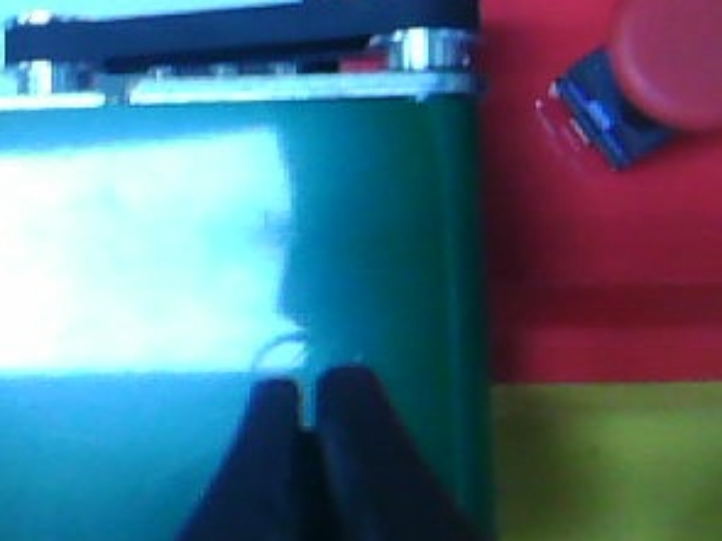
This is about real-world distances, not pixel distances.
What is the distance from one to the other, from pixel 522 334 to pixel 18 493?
12.5 cm

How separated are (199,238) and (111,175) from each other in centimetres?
2.4

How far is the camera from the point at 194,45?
0.277 m

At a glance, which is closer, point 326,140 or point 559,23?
point 326,140

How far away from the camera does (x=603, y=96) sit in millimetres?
296

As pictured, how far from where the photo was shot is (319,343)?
266 mm

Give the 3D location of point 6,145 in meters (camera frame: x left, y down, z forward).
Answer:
(0.079, -0.028, 0.265)

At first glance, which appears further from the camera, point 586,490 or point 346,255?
point 586,490

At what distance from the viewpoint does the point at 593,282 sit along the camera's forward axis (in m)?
0.334

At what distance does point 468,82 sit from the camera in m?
0.269

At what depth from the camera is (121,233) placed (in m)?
0.265

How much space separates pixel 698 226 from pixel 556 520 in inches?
3.45

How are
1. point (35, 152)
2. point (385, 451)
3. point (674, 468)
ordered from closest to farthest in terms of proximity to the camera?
point (385, 451) < point (35, 152) < point (674, 468)

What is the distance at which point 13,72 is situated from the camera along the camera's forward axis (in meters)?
0.291

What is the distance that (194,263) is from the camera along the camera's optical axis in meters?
0.265

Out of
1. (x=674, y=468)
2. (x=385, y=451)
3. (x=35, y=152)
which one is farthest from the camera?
(x=674, y=468)

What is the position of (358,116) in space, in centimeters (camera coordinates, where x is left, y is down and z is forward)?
(0.0, -3.4, 26.6)

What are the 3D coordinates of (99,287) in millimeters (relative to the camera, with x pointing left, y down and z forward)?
(58, 4, 265)

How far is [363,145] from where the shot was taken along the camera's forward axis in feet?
0.872

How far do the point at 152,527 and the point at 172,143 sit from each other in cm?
8.3

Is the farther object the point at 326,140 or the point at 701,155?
the point at 701,155

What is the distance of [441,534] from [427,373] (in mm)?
180

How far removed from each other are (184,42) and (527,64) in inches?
4.18
